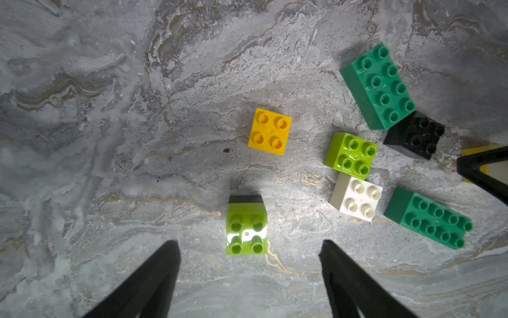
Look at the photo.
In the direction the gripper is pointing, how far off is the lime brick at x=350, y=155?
The forward offset of the lime brick at x=350, y=155 from the gripper's fingertips along the gripper's axis is 7.7 centimeters.
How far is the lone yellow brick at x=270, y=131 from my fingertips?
The gap from the gripper tips to the lone yellow brick at x=270, y=131 is around 8.9 centimeters.
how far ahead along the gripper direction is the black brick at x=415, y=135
The axial distance from the jaws to the black brick at x=415, y=135 is 8.2 centimeters.
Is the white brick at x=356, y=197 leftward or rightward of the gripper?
To bring the tool in line with the white brick at x=356, y=197, nudge it right.
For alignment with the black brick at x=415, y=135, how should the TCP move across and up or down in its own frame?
To center the black brick at x=415, y=135 on the tool axis, the gripper moves 14.4 centimeters right and 3.0 centimeters up.
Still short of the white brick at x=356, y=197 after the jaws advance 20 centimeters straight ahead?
no
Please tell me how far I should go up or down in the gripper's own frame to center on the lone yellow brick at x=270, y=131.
The up/down move of the end effector in its own frame that lines it up with the lone yellow brick at x=270, y=131 is 3.4 centimeters up.
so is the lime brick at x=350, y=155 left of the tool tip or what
no
